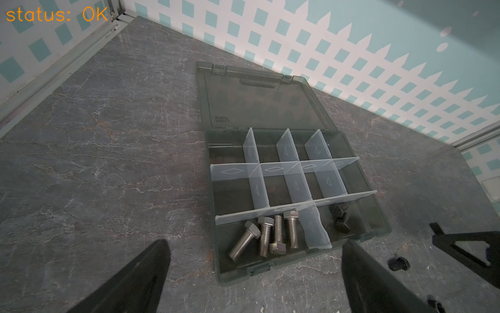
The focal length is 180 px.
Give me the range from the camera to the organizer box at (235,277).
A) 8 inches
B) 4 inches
A) 8 inches

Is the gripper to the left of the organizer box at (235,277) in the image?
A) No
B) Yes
A) No

